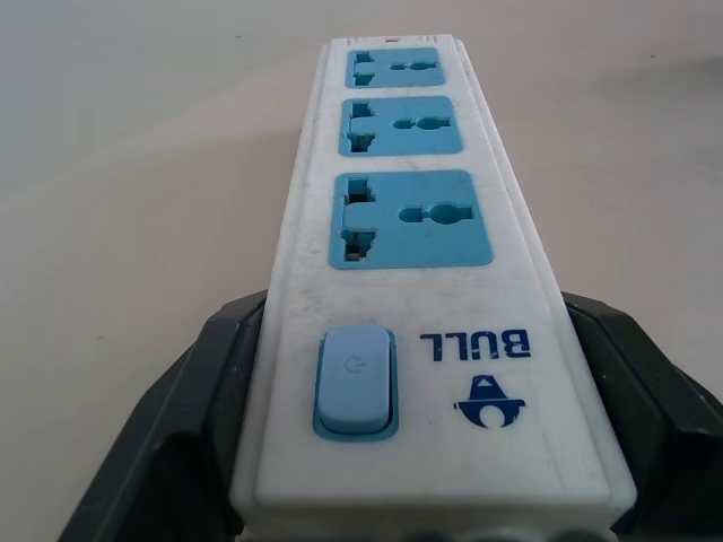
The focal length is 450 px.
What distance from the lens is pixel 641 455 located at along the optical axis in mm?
61

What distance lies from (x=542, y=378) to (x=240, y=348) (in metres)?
0.048

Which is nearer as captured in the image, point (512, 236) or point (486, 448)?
point (486, 448)

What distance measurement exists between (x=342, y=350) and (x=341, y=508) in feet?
0.072

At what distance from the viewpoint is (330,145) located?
0.385ft

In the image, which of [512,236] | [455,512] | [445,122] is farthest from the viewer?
[445,122]

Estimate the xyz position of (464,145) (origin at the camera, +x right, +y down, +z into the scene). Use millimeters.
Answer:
(26, -32, 112)

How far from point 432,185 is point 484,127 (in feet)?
0.108

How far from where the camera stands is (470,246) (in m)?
0.086

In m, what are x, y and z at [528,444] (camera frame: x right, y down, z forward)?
(0.024, 0.025, 0.063)

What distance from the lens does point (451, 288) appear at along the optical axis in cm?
7.9

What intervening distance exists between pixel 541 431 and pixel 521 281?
1.05 inches

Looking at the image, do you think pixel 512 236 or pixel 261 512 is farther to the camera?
pixel 512 236

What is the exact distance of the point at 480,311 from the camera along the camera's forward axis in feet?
0.247

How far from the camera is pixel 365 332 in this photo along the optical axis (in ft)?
0.232

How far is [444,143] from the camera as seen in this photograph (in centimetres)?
11.3

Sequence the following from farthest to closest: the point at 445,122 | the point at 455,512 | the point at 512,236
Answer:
1. the point at 445,122
2. the point at 512,236
3. the point at 455,512

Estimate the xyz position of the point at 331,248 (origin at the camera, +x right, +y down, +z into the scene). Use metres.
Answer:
(-0.006, -0.005, 0.089)

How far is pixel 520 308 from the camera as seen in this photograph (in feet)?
0.246

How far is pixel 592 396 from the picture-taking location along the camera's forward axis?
0.067 m

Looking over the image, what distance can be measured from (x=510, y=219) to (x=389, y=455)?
2.13 inches

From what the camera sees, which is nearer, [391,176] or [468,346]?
[468,346]
